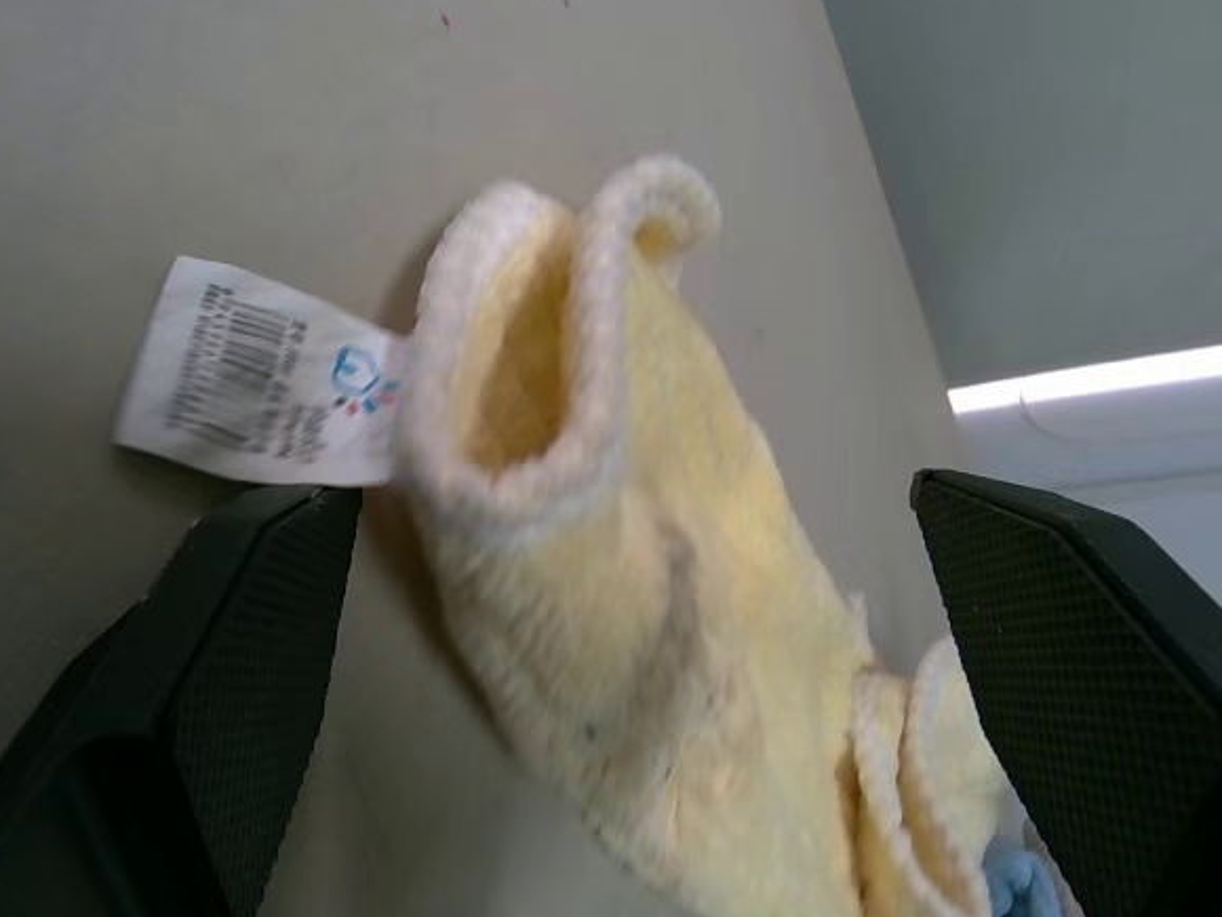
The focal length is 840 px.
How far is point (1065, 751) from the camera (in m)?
0.08
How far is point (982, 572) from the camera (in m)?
0.09
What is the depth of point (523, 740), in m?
0.12
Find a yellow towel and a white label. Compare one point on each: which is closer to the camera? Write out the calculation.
Yellow towel: at (662, 646), depth ≈ 12.6 cm
White label: at (260, 382), depth ≈ 9.4 cm
Depths: 9.4 < 12.6
Closer to the camera: white label
